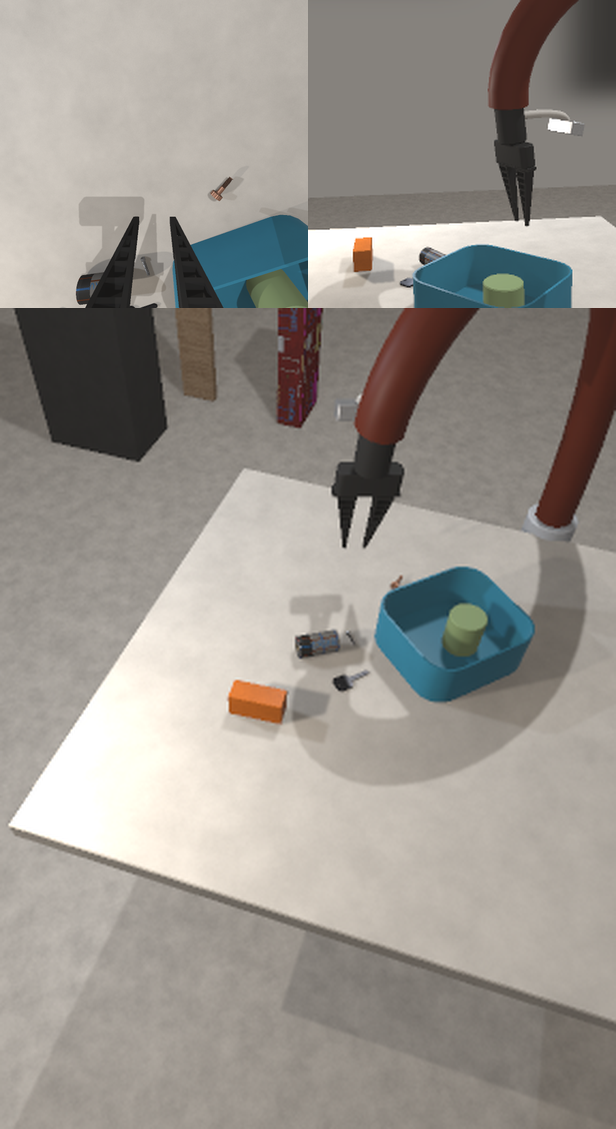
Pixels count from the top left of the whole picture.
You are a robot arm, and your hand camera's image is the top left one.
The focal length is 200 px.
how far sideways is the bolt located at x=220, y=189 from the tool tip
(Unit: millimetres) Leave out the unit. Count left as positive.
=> -79
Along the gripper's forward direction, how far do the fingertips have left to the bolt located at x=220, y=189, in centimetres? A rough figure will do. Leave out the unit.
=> 7
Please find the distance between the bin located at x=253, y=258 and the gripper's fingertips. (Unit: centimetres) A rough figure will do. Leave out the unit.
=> 12
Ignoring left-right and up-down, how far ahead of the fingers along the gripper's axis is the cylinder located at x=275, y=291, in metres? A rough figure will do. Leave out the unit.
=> 0.02
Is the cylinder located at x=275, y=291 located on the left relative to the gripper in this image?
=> no
